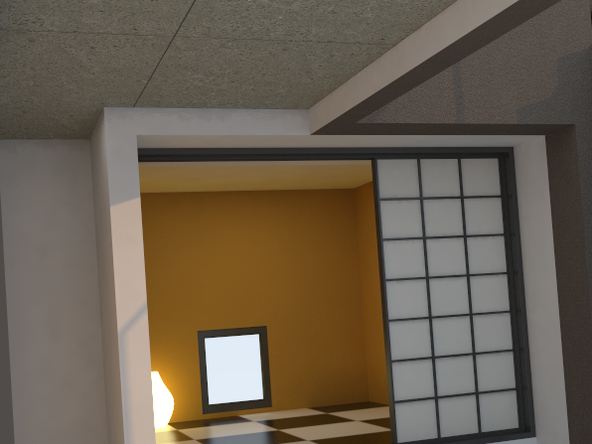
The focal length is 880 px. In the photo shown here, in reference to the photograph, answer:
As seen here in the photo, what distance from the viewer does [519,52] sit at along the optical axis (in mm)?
5187

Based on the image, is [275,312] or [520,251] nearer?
[520,251]

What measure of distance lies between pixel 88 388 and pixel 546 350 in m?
2.89

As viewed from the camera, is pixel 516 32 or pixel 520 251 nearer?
pixel 516 32

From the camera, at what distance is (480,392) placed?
5702 mm

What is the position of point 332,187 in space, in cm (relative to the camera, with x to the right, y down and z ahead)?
(35, -33, 836)

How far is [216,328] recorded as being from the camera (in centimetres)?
796

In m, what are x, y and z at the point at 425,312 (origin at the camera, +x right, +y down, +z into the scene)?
(0.84, 0.59, 5.66)

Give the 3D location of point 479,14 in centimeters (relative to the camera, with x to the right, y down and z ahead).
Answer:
(67, -76, 326)

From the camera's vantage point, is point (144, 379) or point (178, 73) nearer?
point (178, 73)

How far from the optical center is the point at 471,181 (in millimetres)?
5882

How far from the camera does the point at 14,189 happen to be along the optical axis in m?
5.29

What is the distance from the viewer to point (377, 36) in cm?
379

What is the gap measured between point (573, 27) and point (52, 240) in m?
3.39

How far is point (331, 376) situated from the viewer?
8246 mm

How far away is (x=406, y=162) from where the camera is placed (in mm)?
5747

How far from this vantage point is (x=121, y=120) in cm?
472

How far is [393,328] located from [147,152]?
1.89 m

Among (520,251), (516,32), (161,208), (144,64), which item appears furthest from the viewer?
(161,208)

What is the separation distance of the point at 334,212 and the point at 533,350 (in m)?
3.14

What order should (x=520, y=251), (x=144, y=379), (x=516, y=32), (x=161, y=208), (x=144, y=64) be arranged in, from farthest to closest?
(x=161, y=208)
(x=520, y=251)
(x=516, y=32)
(x=144, y=379)
(x=144, y=64)

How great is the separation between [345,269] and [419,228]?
9.04 feet

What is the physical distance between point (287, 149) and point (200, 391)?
3252 mm
